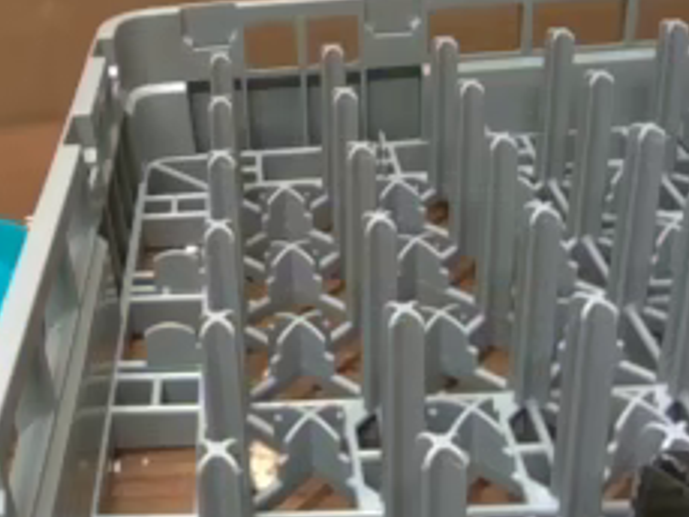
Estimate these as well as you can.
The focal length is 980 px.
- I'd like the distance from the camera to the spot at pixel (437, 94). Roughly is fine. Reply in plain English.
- Looks like 50 centimetres.
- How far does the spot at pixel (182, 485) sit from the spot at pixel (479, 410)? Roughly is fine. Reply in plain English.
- About 11 centimetres apart.
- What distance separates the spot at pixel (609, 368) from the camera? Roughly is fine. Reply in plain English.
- It's 30 centimetres away.
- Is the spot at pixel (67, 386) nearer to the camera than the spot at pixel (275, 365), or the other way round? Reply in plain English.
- It looks like the spot at pixel (67, 386) is nearer.
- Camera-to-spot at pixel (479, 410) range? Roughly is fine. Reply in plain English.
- I'd estimate 37 centimetres.
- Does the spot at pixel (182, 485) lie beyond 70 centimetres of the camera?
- no
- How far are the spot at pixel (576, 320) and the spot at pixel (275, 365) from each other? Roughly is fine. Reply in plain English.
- approx 13 centimetres
